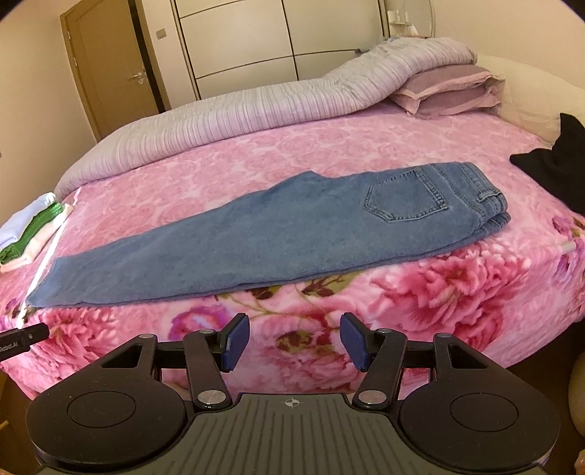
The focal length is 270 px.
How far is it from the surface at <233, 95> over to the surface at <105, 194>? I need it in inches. Roughly 28.8 in
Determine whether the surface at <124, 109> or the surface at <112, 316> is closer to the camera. The surface at <112, 316>
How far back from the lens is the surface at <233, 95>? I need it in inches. Roughly 43.7 in
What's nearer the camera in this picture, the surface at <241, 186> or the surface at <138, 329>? The surface at <138, 329>
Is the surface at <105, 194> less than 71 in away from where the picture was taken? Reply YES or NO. YES
